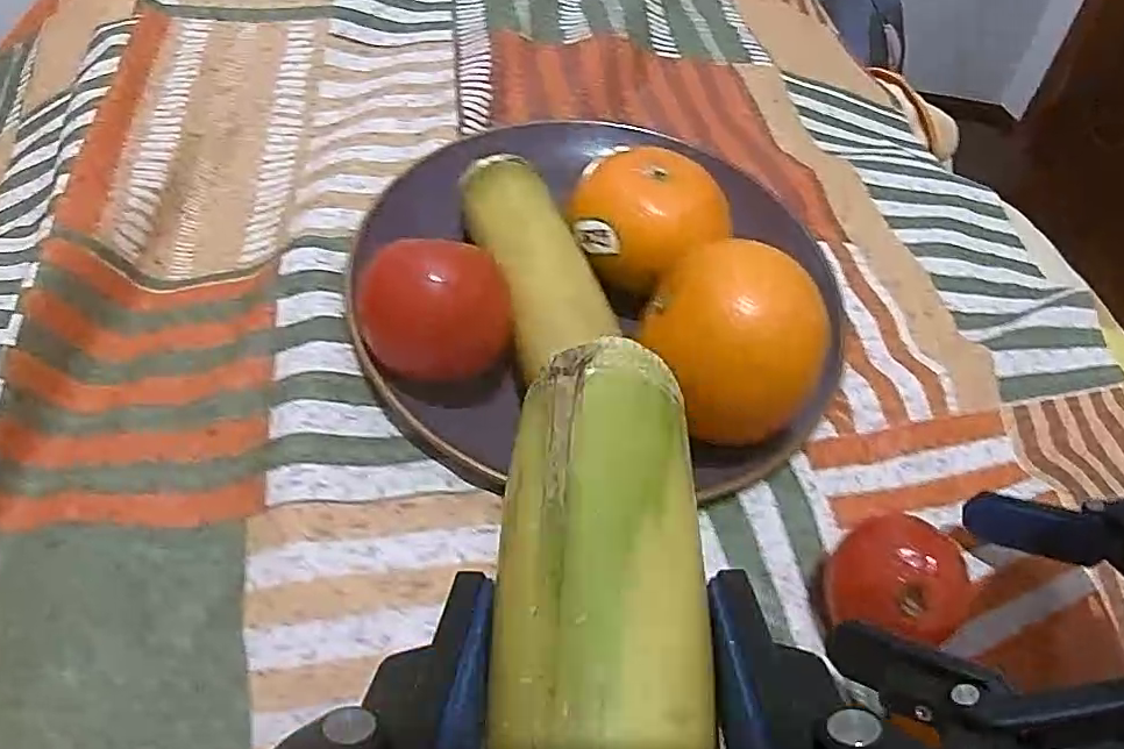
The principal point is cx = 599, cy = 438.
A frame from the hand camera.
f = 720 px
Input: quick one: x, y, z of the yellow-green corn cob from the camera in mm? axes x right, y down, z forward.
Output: -1, 34, 98
